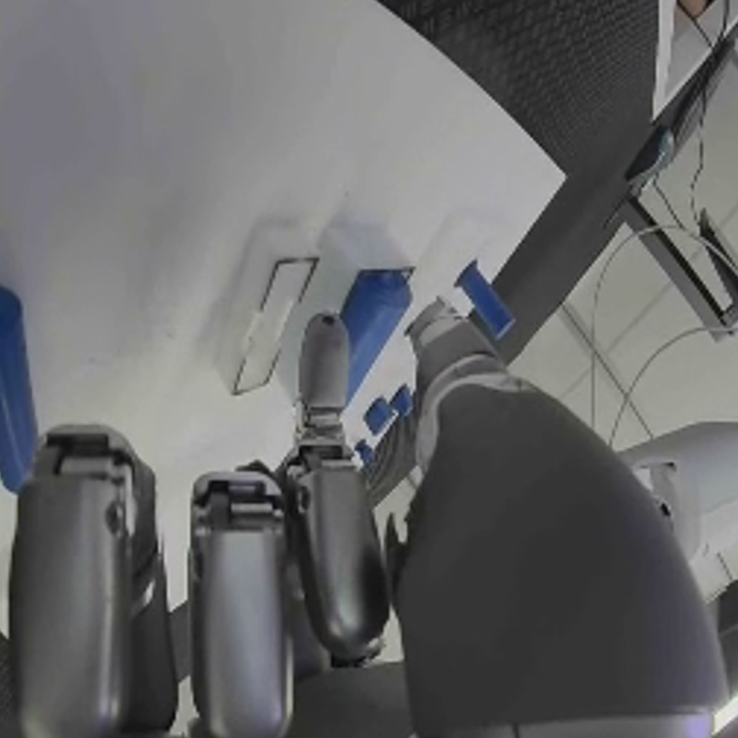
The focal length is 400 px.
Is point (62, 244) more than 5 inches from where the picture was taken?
No.
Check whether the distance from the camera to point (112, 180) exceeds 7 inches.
No.
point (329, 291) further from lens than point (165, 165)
Yes.
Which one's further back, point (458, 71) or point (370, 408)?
Point (370, 408).
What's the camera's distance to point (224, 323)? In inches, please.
5.4 inches.
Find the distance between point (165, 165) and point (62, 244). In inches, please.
1.1 inches.
